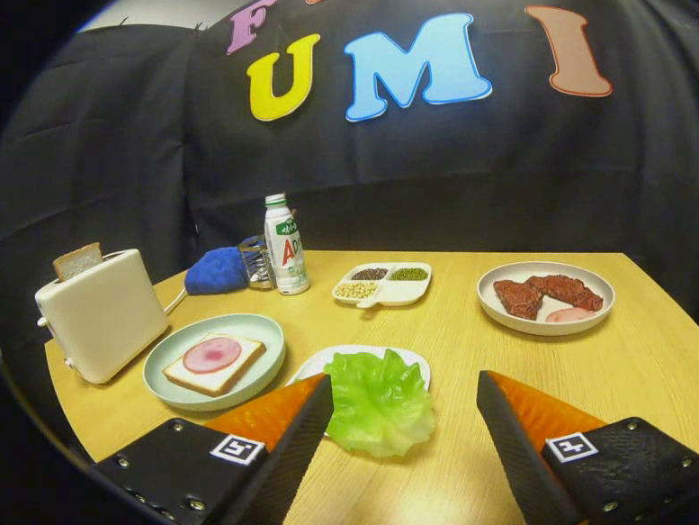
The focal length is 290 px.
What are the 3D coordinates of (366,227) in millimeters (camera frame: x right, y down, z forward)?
(41, -100, 726)

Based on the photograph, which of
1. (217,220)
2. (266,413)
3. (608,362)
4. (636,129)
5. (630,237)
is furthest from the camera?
(217,220)

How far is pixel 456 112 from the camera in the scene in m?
0.493

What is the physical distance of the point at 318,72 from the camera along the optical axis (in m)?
0.636

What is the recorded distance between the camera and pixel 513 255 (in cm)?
54.1

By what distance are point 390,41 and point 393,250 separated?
1.970ft

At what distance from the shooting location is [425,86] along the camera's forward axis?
50.4 centimetres

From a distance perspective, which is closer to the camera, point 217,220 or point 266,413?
point 266,413

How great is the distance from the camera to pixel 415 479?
0.152 metres

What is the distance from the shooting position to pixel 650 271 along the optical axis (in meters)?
0.377

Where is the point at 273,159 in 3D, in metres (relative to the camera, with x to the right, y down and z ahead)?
(-0.244, -0.349, 0.827)

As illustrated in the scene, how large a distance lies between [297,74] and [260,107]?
0.585ft

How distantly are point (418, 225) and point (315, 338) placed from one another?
0.398 m

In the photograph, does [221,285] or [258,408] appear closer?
[258,408]

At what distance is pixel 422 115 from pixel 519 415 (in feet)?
2.059

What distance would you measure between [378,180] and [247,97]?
0.606 meters

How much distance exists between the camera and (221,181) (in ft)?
3.235

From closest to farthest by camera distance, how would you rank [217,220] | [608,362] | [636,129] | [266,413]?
[266,413] < [608,362] < [636,129] < [217,220]

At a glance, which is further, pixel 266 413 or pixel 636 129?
pixel 636 129

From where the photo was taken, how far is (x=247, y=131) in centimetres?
84.2

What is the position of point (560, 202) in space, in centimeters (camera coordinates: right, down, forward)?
(40.1, -13.8, 45.2)

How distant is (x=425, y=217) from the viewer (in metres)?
0.629

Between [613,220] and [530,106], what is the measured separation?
30.7 cm
